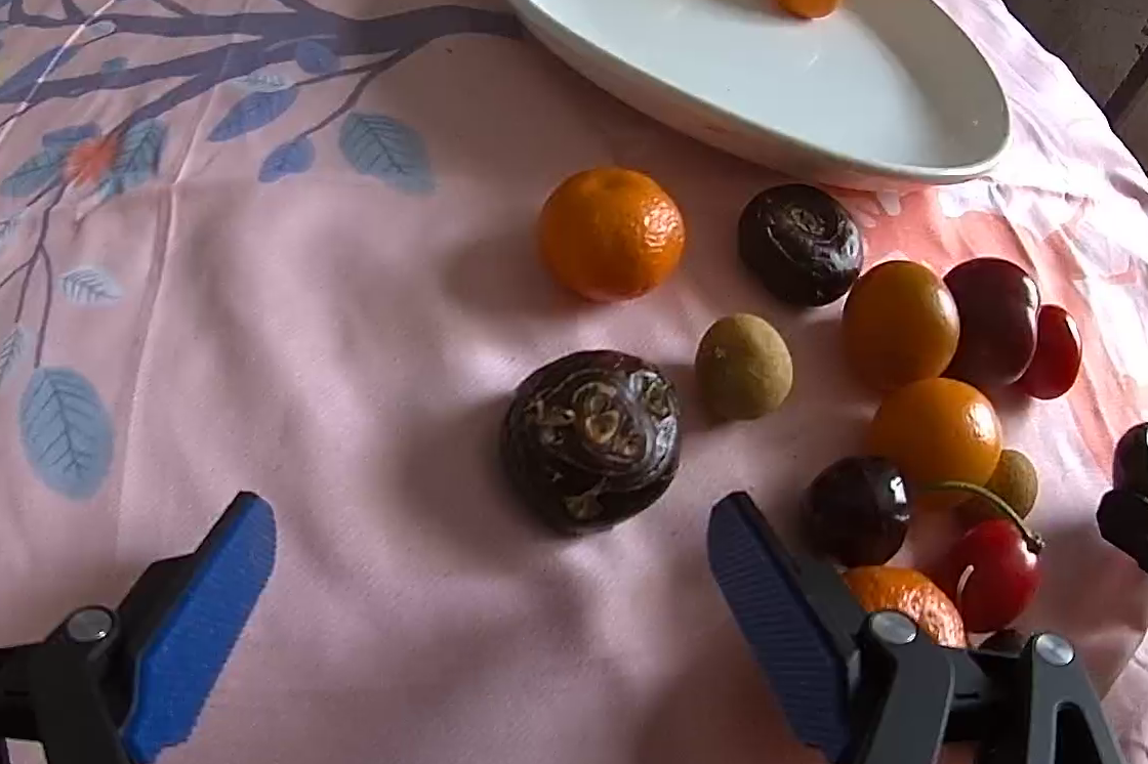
Which way, left or right, should you tell someone standing in front of the camera and facing it to turn so the white plate at <878, 95> is straight ahead? left
If a pan meant to centre the white plate at <878, 95> went the wrong way, which edge of the view would the white plate at <878, 95> drift toward, left or right? right
